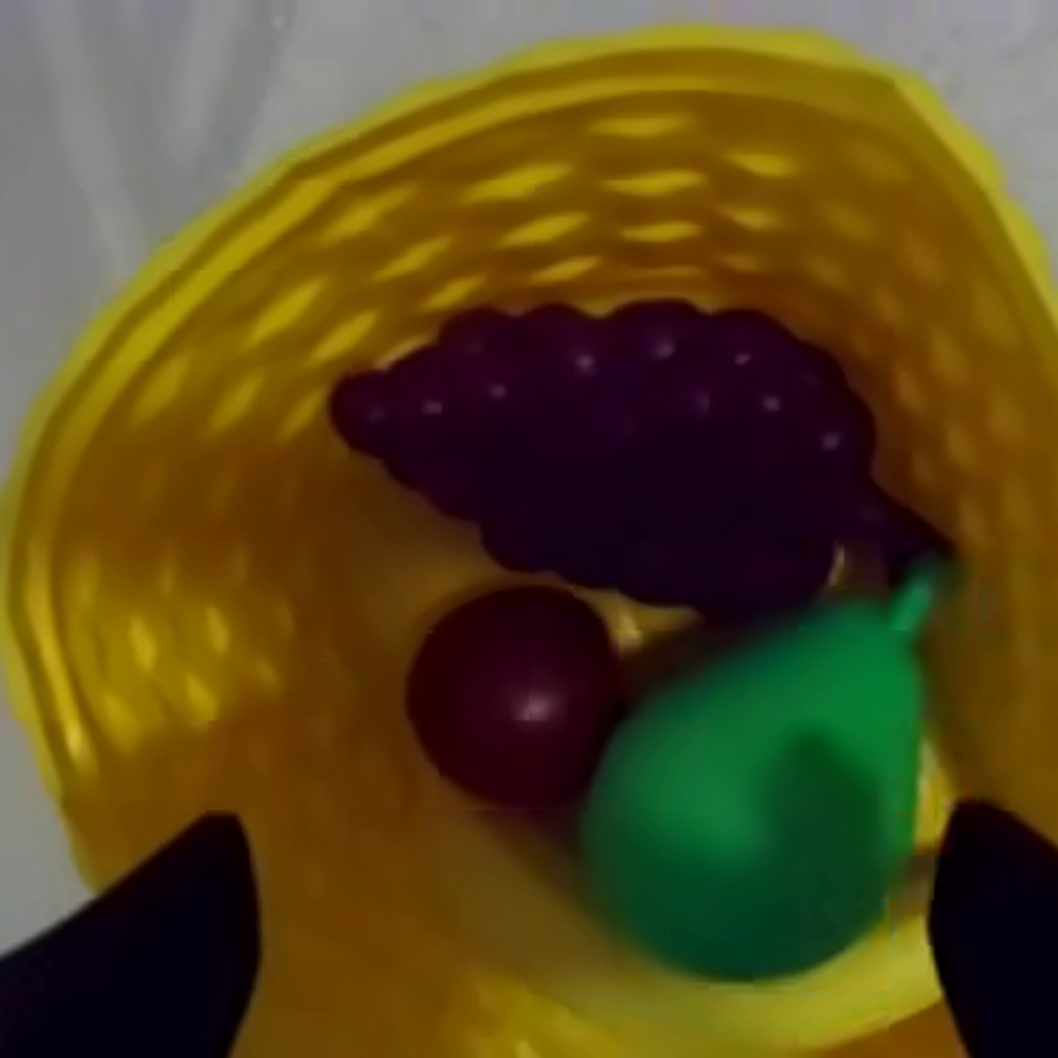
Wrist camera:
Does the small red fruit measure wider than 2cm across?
yes

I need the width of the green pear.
about 6.6cm

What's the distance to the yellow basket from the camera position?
about 21.5cm

